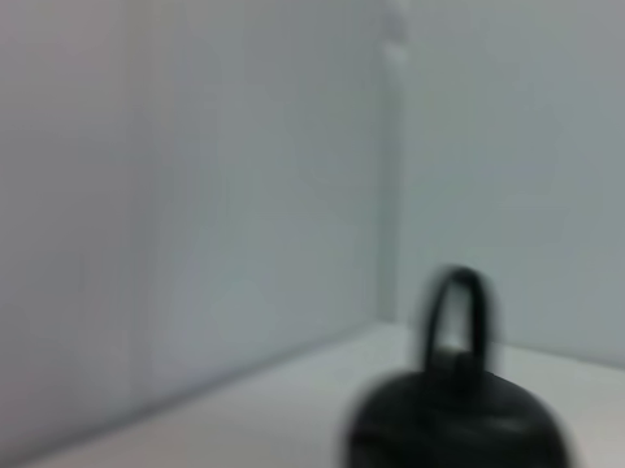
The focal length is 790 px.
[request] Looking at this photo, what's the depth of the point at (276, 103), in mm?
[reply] 774
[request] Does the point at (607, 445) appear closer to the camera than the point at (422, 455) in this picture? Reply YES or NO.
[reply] NO.
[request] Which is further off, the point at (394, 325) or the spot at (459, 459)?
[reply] point at (394, 325)
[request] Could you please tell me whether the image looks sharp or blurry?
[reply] Blurry
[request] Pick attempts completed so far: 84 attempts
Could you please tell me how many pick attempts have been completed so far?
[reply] So far, 84 attempts have been completed.
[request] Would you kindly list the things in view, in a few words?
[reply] Rounded black object with a loop, pale walls, white surface
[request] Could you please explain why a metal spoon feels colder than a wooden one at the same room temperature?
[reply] Metal conducts heat away from your hand faster than wood does, so it feels colder.
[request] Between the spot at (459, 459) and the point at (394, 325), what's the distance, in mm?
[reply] 517
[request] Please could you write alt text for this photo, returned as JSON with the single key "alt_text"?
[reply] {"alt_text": "Blurry view of a rounded black object with a loop on top, in front of pale grey walls and a white surface."}
